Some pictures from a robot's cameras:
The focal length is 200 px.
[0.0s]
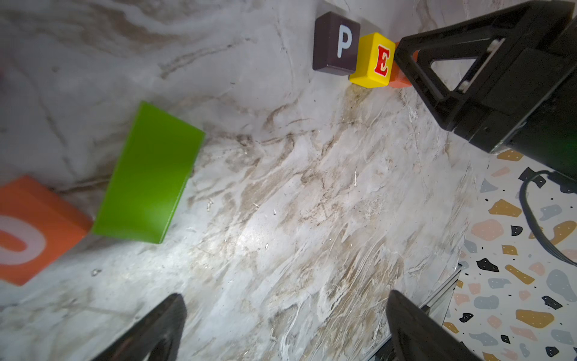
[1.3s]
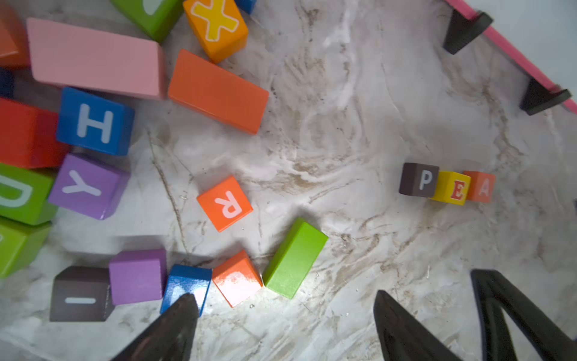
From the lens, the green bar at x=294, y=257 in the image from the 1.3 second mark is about seventeen centimetres away.
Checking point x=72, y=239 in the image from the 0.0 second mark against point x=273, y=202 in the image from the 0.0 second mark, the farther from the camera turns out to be point x=273, y=202 in the image from the 0.0 second mark.
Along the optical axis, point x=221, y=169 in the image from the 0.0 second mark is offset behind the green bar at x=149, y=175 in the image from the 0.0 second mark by three centimetres.
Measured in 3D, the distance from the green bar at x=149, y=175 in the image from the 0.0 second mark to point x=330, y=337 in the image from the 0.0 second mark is twenty-eight centimetres.
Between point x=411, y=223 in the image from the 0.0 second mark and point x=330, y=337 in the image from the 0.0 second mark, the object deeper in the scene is point x=411, y=223 in the image from the 0.0 second mark.
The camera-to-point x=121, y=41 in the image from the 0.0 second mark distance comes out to nine centimetres.
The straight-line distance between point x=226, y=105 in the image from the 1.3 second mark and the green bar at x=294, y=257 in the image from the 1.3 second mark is twelve centimetres.
